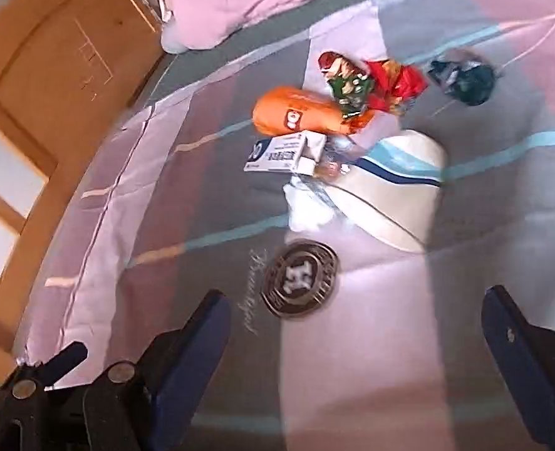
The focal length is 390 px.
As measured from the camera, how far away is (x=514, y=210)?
26.0 centimetres

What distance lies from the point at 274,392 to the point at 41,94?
807 mm

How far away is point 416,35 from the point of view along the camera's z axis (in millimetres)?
463

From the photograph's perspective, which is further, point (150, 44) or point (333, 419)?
point (150, 44)

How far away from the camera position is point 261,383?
1.022ft

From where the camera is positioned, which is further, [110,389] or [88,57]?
[88,57]

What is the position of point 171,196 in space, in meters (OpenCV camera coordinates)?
(-0.161, -0.040, 0.564)

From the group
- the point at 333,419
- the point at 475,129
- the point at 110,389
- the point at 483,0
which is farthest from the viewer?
the point at 483,0

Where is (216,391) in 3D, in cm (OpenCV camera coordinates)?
(-6.2, 15.3, 33.3)

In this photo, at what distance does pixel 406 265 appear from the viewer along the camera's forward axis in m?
0.294

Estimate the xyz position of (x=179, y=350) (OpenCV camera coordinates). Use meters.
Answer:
(-0.025, 0.031, 0.090)

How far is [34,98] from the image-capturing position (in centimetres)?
70.8

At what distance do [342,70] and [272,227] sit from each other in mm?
208

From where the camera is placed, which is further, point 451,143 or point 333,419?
point 451,143

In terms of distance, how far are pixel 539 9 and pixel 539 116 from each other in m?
0.212

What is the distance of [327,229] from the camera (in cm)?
36.1

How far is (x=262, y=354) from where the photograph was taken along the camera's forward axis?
1.070ft

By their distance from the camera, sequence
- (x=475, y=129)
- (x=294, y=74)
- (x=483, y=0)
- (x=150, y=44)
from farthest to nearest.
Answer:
1. (x=150, y=44)
2. (x=294, y=74)
3. (x=483, y=0)
4. (x=475, y=129)

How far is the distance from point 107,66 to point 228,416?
3.034 feet

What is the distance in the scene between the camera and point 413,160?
0.299 meters

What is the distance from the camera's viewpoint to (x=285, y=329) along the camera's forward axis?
1.074 ft

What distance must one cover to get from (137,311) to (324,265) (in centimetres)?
26.3

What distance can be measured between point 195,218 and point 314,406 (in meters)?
0.296
